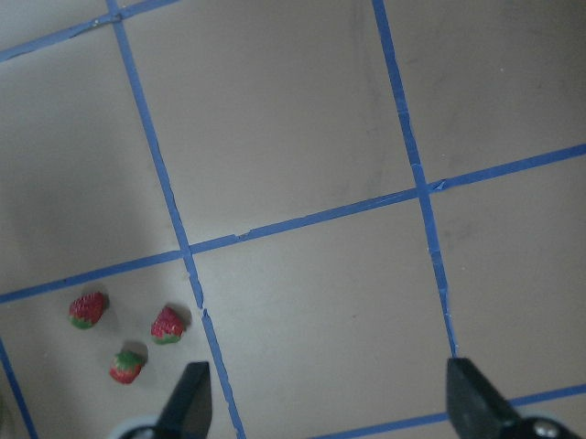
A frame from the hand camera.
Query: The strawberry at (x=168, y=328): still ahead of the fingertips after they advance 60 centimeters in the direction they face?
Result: no
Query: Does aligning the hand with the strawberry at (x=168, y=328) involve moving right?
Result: no
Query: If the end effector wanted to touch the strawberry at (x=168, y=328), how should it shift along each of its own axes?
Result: 14.0 centimeters to the left, then 7.6 centimeters down, then 25.3 centimeters forward
